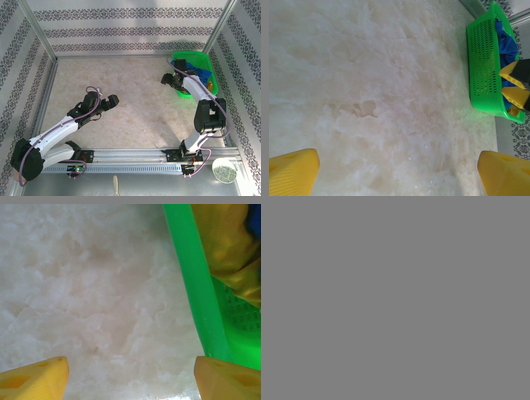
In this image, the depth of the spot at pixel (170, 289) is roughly 19 cm.
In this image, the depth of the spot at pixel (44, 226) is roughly 23 cm.
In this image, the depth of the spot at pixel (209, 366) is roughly 8 cm.
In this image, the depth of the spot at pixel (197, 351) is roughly 19 cm.
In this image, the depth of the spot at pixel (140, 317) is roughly 20 cm.
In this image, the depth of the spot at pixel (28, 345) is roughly 25 cm.
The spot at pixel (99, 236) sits 21 cm from the camera.
